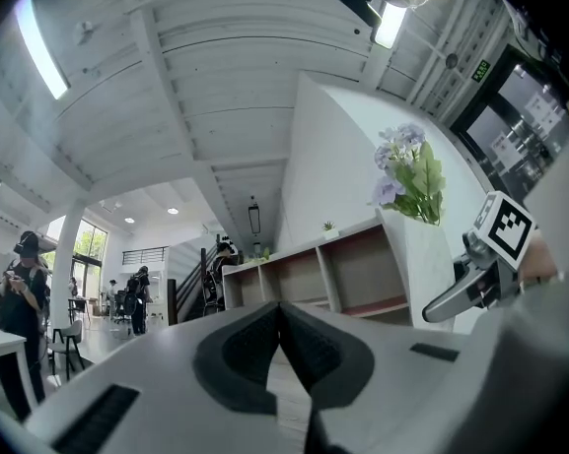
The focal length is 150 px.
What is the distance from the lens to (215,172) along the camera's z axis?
6.745 ft

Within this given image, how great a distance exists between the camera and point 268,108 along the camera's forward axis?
134.7 cm

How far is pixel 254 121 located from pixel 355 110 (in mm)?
1150

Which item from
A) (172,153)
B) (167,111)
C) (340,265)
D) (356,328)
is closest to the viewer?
(356,328)

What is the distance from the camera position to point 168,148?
123.3 centimetres

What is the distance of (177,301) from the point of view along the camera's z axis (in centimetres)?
238.5

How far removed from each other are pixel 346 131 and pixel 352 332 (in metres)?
1.065

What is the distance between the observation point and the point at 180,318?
7.482ft

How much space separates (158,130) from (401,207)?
1.894 m

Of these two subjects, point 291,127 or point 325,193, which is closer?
point 325,193

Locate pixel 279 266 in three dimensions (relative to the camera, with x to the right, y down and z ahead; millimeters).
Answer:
(-22, 185, 681)

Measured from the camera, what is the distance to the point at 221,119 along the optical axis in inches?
51.10

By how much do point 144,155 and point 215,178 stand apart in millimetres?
1071

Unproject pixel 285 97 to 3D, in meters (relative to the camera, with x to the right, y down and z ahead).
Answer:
(0.027, -1.353, 1.280)

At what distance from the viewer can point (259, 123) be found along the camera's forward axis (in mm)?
1467

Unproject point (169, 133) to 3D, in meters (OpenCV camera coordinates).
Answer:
(-1.141, -0.955, 1.111)

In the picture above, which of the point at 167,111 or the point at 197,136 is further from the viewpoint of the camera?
the point at 197,136

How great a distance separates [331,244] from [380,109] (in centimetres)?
69.0

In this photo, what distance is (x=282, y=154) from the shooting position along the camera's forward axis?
2.044 m

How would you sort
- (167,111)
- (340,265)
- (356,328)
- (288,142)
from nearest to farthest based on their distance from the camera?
(356,328) → (340,265) → (167,111) → (288,142)

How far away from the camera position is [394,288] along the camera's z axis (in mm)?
384

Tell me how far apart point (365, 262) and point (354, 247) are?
0.207ft
